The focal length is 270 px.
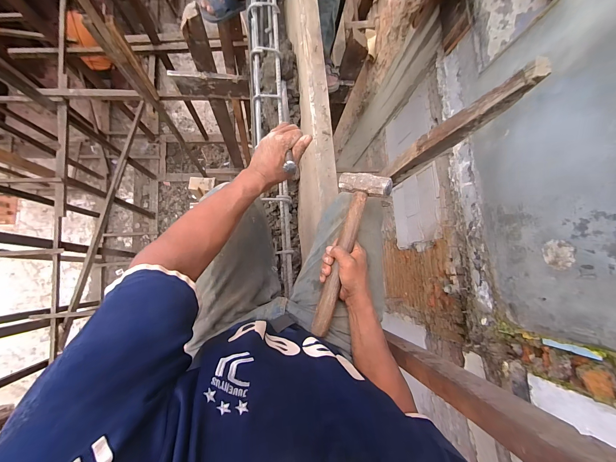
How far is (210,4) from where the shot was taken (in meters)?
1.14

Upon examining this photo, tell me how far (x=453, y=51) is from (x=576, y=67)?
2.314 ft

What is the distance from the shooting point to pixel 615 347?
2.533ft

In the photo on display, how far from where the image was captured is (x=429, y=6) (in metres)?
1.56

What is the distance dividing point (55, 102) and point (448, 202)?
9.082 feet

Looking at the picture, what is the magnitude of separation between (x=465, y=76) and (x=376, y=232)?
1252mm

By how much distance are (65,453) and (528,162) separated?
1.36 meters

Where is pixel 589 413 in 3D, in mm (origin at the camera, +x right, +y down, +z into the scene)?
(859, 558, 828)

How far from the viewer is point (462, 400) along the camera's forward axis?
53.0 cm

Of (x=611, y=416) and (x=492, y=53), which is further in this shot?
(x=492, y=53)

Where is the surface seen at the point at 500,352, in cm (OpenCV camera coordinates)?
(81.7, 51.5, 115.2)

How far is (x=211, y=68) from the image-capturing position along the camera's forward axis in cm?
107.8

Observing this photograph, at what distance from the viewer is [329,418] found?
232 mm

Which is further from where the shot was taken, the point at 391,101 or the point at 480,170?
the point at 391,101

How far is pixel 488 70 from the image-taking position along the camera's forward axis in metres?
1.19

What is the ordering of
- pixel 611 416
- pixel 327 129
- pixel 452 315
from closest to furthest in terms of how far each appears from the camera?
pixel 327 129 < pixel 611 416 < pixel 452 315

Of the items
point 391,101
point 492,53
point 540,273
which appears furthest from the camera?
point 391,101

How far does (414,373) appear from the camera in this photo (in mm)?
703

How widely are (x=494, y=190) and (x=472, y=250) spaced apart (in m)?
0.31

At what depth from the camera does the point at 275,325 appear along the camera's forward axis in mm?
454

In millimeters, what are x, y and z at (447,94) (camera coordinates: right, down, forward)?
(764, -746, 1486)

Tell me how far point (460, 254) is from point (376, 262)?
1.11m

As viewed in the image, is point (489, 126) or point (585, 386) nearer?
point (585, 386)
